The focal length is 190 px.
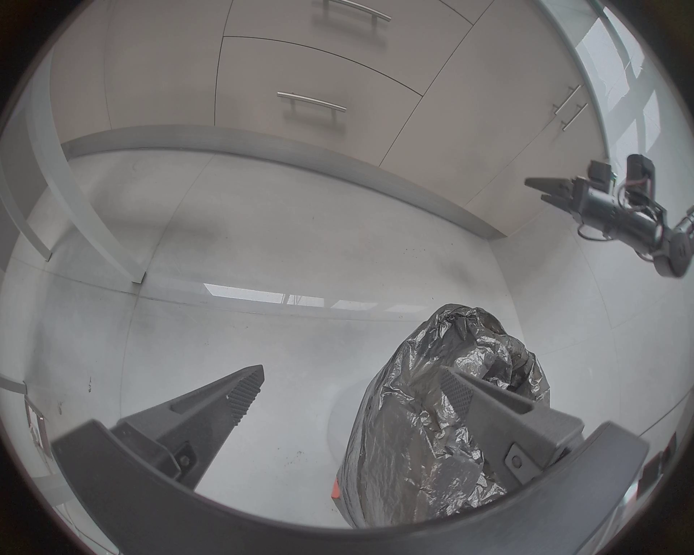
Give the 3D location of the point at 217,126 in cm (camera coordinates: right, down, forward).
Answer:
(-31.9, -37.8, 32.5)

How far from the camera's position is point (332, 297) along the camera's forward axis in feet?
1.222

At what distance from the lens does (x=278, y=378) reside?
0.883 feet

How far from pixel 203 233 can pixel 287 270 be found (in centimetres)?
19.5

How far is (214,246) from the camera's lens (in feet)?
1.049

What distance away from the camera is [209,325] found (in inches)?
10.26

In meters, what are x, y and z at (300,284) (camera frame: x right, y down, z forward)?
(-0.089, 0.011, 0.359)

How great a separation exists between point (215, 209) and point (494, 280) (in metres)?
1.043

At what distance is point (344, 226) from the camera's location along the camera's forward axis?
0.475 metres

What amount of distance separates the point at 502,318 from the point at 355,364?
0.685 meters

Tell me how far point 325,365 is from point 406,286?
28.1cm

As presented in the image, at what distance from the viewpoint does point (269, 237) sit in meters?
0.377

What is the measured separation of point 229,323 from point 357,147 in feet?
1.630

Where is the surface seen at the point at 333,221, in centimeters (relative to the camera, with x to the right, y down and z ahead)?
(-3.2, -14.7, 47.0)

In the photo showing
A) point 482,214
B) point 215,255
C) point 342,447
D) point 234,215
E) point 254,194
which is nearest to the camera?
point 342,447

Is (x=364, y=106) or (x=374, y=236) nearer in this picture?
(x=364, y=106)

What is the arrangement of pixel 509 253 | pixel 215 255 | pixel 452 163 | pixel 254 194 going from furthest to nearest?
pixel 509 253 > pixel 452 163 > pixel 254 194 > pixel 215 255

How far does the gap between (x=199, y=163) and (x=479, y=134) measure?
778 millimetres

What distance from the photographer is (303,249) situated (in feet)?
1.300

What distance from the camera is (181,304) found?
25.3cm

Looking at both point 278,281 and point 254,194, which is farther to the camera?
point 254,194

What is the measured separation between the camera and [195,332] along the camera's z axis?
0.246m

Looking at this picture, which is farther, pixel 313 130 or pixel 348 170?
pixel 348 170
